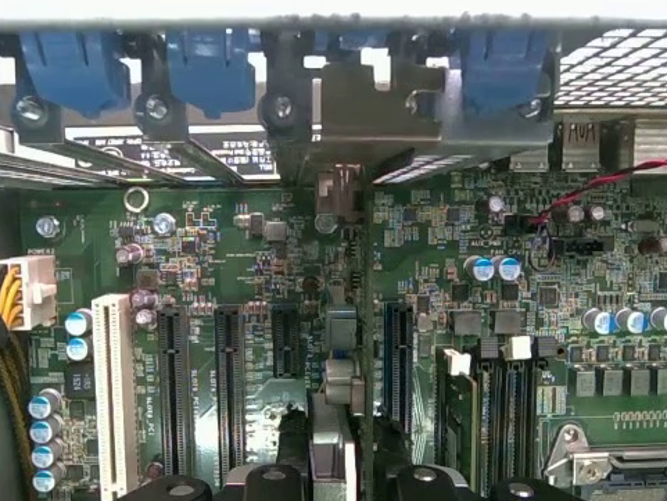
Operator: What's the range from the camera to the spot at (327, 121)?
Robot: 91 millimetres
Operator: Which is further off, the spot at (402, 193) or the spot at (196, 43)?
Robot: the spot at (402, 193)
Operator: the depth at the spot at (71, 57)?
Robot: 73 millimetres
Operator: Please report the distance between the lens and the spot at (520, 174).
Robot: 201 millimetres
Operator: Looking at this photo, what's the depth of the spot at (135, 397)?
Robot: 196 millimetres
